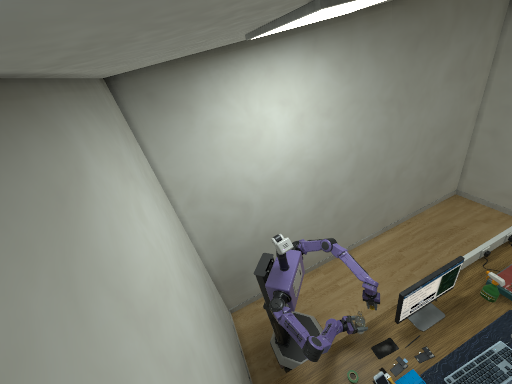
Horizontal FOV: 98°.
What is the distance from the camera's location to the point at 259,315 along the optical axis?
8.486 ft

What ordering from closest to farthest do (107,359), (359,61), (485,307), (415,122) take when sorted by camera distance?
(107,359), (485,307), (359,61), (415,122)

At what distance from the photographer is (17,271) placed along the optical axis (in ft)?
1.075

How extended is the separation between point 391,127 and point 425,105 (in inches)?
18.51

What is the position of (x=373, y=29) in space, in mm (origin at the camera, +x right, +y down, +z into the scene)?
(962, -1330, 1835)

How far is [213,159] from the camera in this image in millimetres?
1803

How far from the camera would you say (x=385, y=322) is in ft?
5.145

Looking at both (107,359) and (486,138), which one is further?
(486,138)

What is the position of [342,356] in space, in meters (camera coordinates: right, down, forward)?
(0.565, 1.074, 1.464)

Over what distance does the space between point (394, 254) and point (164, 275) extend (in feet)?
9.446

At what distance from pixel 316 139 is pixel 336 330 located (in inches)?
59.83

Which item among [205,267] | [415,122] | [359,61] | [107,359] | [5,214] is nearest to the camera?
[5,214]

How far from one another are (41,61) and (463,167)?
437.0 centimetres

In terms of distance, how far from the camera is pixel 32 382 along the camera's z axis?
0.939 feet

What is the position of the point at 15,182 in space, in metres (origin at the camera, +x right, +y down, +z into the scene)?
(-0.419, -0.017, 0.391)

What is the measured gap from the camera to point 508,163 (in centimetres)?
273.0

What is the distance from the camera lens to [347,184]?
2.493m

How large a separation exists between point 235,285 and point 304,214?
1109 mm

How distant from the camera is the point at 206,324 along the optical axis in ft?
4.321

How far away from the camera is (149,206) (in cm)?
116.9

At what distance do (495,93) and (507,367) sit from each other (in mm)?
2865

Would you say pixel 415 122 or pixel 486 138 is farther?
pixel 486 138

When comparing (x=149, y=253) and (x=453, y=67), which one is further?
(x=453, y=67)
